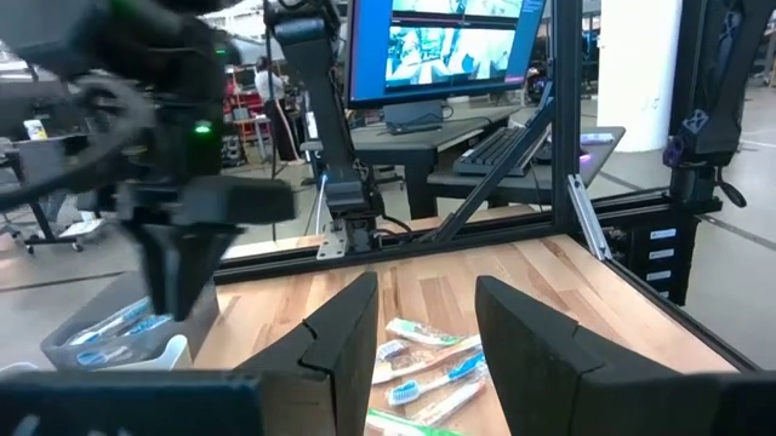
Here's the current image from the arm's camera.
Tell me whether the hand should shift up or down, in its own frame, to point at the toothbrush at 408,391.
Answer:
down
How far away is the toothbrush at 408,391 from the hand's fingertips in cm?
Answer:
31.8
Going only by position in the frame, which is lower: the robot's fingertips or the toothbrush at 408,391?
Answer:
the toothbrush at 408,391
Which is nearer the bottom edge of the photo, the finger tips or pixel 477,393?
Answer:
pixel 477,393
